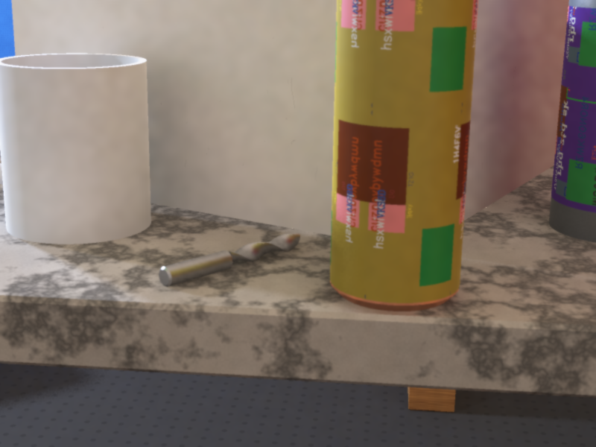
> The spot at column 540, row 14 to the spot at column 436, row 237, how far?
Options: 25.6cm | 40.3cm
25.6cm
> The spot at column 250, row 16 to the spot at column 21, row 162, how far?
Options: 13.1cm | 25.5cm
13.1cm
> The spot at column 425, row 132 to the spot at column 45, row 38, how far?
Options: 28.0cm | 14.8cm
28.0cm
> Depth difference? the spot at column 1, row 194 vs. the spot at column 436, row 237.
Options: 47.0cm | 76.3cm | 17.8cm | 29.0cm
17.8cm
